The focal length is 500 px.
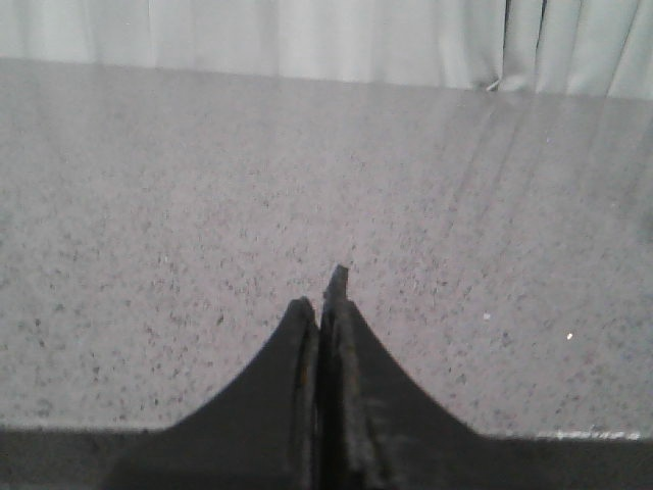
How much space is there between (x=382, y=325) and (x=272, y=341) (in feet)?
0.603

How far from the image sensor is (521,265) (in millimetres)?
337

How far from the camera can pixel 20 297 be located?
0.898 feet

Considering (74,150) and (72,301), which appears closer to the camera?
(72,301)

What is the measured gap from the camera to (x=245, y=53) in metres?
0.751

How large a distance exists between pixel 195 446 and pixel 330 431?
3.4 centimetres

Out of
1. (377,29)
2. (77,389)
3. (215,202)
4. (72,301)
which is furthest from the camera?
(377,29)

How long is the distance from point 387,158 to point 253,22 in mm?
368

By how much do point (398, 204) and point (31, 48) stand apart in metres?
0.646

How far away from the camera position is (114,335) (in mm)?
254

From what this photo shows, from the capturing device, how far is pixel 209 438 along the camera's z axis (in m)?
0.062

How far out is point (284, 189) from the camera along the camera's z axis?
16.36 inches

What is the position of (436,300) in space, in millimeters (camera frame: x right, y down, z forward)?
(64, 46, 297)

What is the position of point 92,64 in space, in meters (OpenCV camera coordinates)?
(-0.344, -0.230, 0.738)

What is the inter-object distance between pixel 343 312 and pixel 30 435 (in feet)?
0.554

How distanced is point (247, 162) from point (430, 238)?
189 mm

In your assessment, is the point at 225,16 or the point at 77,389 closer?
the point at 77,389

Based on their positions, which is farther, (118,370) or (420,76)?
(420,76)

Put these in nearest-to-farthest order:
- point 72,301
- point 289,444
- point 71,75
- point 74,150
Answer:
point 289,444 → point 72,301 → point 74,150 → point 71,75

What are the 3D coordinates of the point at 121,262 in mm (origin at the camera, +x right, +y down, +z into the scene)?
(-126, 25, 308)

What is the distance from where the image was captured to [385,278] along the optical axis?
1.026 ft

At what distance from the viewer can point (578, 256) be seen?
353 millimetres

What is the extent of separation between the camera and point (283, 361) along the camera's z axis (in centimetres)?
8.8
